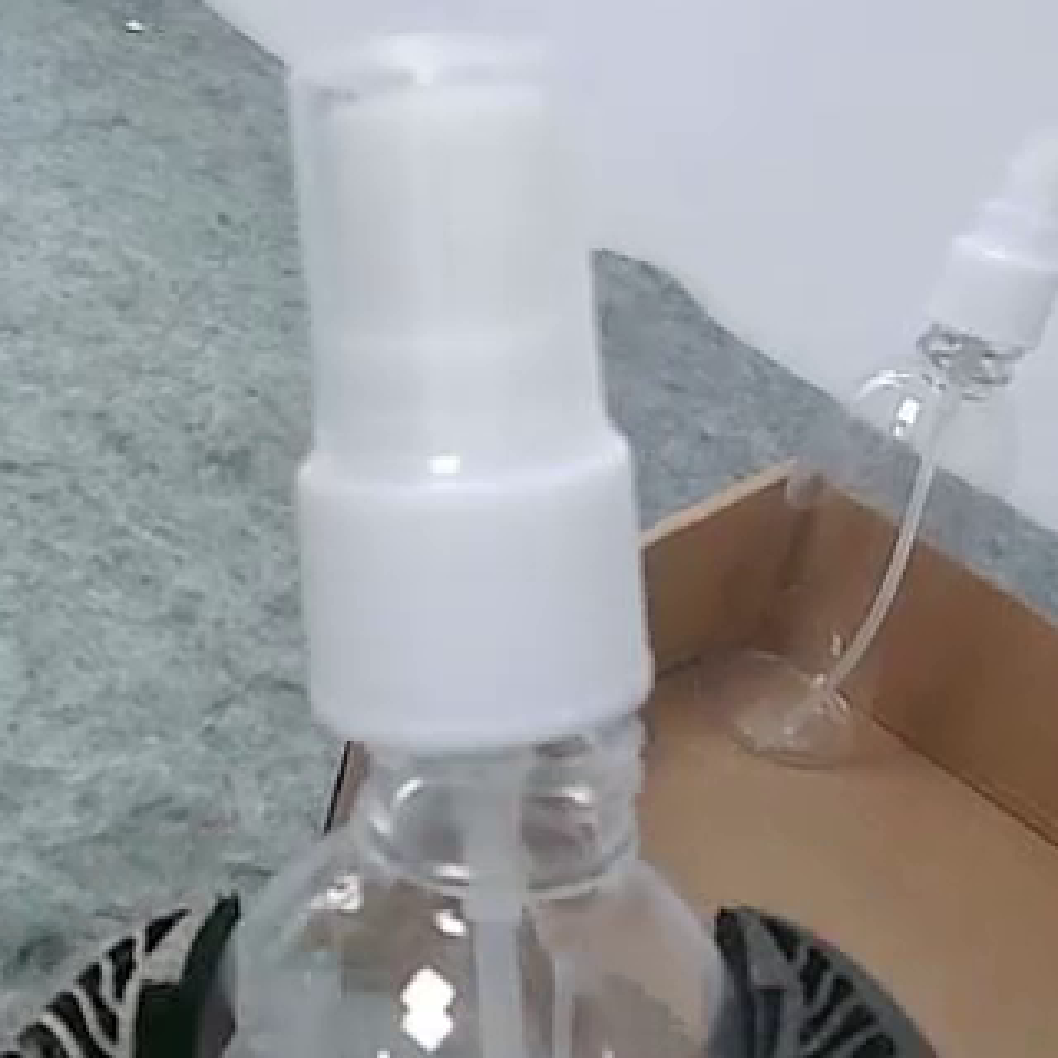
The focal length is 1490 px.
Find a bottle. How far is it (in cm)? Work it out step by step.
Pixel: (930, 411)
Opposite edges: (747, 742), (1057, 211)
Apparent span = sqrt((1057 - 747)^2 + (742 - 211)^2) = 615 px
Physical span: about 13.5 cm
Depth = focal length * physical span / apparent span = 1490 * 13.5 / 615 = 32.7 cm
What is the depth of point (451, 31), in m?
0.577
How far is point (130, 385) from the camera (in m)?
0.406
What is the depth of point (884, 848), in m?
0.335
